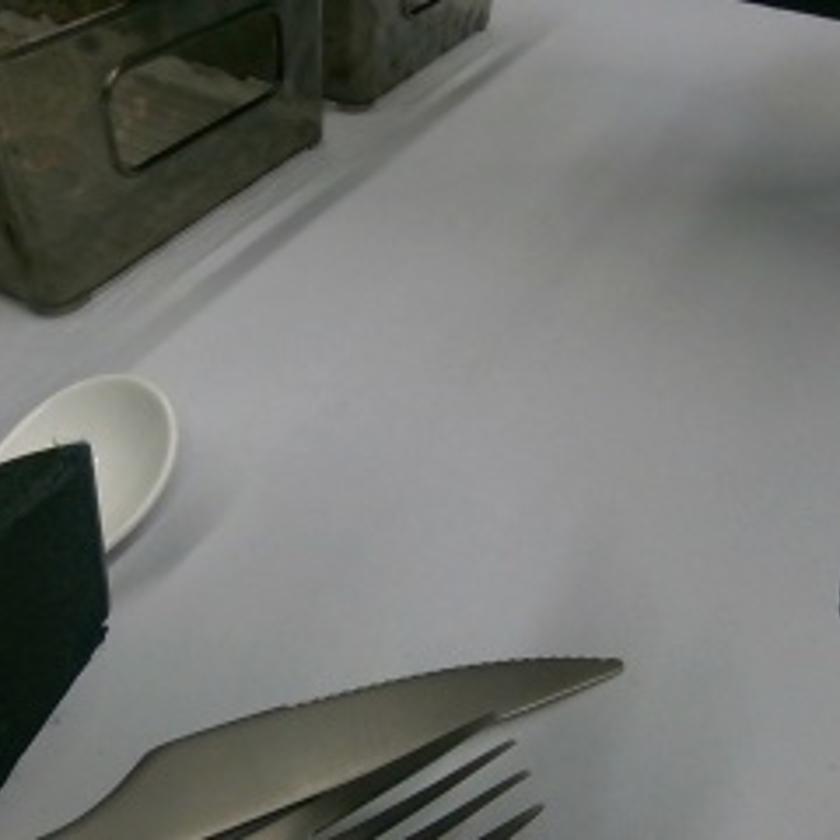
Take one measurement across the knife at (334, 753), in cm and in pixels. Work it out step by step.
Actual size ≈ 1.6 cm
Edges: (318, 702), (344, 782)
Size in the image = √((344 − 318)² + (782 − 702)²) = 84 px
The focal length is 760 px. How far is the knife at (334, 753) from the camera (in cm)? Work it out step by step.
Depth = focal length × actual size ÷ size in the image = 760 × 1.6 ÷ 84 = 14.5 cm
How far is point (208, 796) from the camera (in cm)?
13.9
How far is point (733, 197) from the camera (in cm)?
31.4
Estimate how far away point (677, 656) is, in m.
0.168
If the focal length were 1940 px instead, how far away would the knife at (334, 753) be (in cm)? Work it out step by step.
Depth = focal length × actual size ÷ size in the image = 1940 × 1.6 ÷ 84 = 37.0 cm
